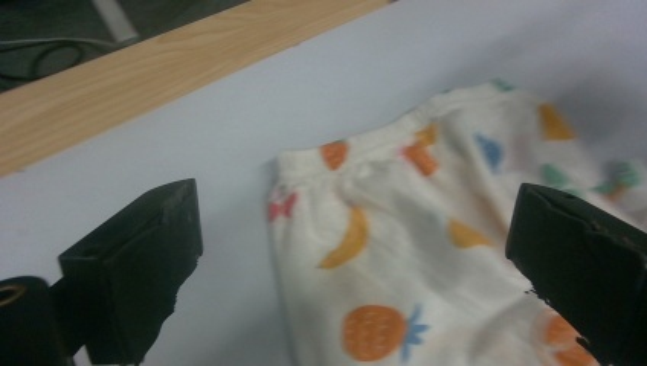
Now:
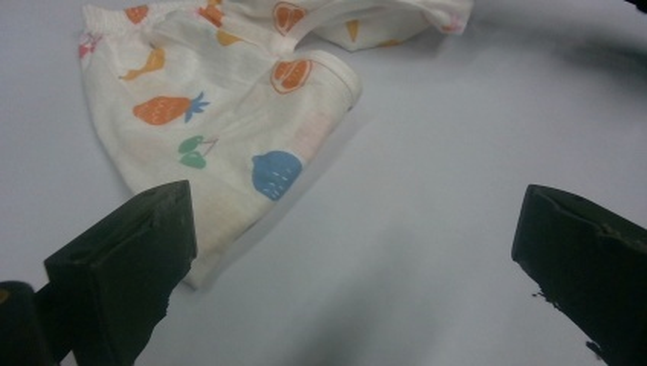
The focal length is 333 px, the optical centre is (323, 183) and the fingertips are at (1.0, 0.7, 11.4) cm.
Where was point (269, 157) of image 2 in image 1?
out of view
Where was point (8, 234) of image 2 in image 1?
out of view
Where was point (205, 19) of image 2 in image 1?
[413, 167]
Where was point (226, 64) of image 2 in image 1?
[454, 271]
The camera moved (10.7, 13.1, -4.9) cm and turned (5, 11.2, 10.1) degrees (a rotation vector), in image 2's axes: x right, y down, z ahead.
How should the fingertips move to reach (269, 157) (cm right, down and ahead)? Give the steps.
In image 1: out of view, so can't triangulate
Depth by eye ≈ 17.5 cm
Right of the camera = (x - centre x) × depth / focal length = (269 - 323) × 17.5 / 333 = -2.8 cm
Down from the camera = (y - centre y) × depth / focal length = (157 - 183) × 17.5 / 333 = -1.4 cm
Offset = (right, down, depth) - fingertips = (-2.8, -1.4, 17.5) - (1.0, 0.7, 11.4) = (-3.8, -2.1, 6.1) cm
Would the fingertips close on that exact spot? no
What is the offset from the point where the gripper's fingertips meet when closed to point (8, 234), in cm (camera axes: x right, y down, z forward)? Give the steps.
In image 1: out of view, so can't triangulate
Depth by eye ≈ 15.0 cm
Right of the camera ≈ -14.4 cm
Down from the camera ≈ 2.3 cm
Offset = (right, down, depth) - fingertips = (-14.4, 2.3, 15.0) - (1.0, 0.7, 11.4) = (-15.4, 1.6, 3.6) cm
Would the fingertips close on that exact spot? no
